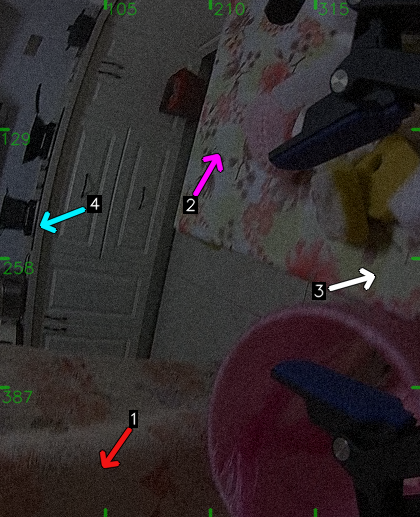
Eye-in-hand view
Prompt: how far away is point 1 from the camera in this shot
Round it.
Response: About 10 in.

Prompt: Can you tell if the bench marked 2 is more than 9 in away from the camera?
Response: Yes.

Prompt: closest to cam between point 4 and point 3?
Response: Point 3.

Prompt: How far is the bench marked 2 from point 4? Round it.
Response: About 51 in.

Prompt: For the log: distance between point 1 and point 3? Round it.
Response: About 12 in.

